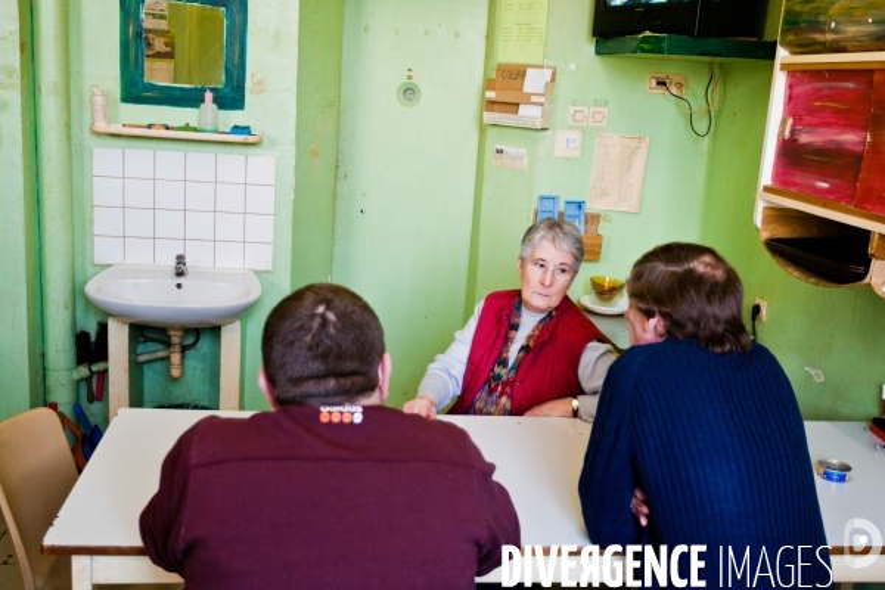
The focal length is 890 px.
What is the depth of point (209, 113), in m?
3.529
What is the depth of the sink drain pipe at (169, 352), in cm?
373.4
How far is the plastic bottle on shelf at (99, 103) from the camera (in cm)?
349.0
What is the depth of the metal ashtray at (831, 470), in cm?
227.7
